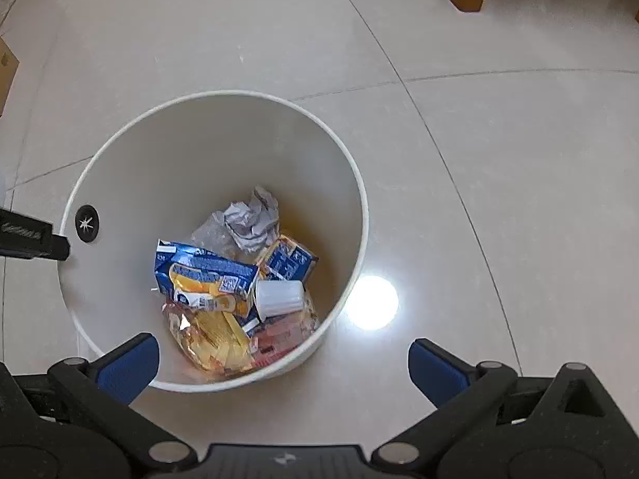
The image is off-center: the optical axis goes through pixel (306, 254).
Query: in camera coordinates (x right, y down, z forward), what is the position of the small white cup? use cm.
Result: (-1.5, 5.1, 36.4)
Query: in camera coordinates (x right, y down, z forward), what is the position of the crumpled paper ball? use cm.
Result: (-4.6, -2.6, 40.0)
